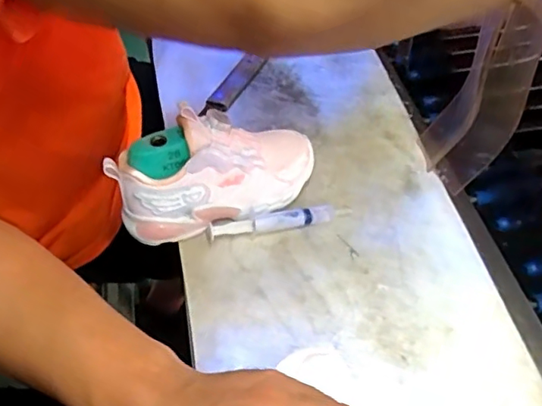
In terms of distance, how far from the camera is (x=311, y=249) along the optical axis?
523 mm

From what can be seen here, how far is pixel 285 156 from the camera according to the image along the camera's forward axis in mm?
545

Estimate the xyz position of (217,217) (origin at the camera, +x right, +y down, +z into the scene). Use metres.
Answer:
(-0.050, 0.014, 0.526)

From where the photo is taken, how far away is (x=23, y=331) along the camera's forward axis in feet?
1.16

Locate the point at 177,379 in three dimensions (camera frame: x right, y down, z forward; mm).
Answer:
(-55, 104, 326)

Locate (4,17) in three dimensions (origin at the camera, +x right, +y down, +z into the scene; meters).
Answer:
(-0.174, -0.122, 0.371)

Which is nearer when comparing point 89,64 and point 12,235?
point 12,235

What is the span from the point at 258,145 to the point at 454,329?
24.2 cm

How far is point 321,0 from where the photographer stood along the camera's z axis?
0.27 m

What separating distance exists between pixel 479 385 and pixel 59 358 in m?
0.31

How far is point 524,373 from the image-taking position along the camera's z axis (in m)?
0.43

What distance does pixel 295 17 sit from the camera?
284 millimetres

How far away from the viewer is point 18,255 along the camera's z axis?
15.11 inches

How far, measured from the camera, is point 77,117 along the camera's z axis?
1.969 ft

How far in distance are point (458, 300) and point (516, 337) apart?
0.05 meters

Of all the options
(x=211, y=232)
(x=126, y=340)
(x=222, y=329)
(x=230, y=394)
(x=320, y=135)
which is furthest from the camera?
(x=320, y=135)

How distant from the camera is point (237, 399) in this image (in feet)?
1.00

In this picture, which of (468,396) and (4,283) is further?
(468,396)

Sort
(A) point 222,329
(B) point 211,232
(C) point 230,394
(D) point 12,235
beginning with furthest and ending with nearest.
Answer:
(B) point 211,232 > (A) point 222,329 > (D) point 12,235 > (C) point 230,394

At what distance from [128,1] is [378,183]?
1.101 ft

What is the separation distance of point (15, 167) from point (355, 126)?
0.38 meters

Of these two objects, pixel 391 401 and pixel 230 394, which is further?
pixel 391 401

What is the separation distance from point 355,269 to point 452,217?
0.12 m
